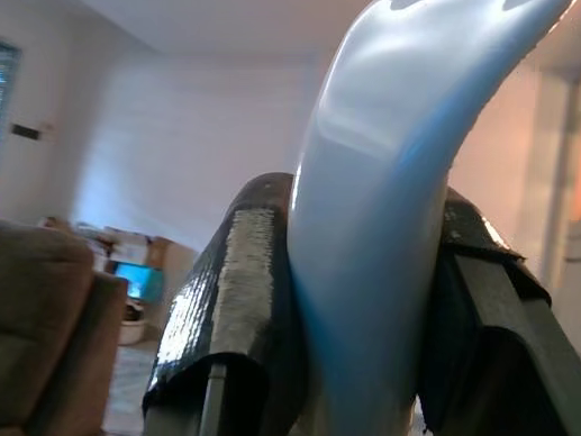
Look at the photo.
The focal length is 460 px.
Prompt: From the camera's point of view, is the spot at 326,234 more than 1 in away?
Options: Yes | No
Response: Yes

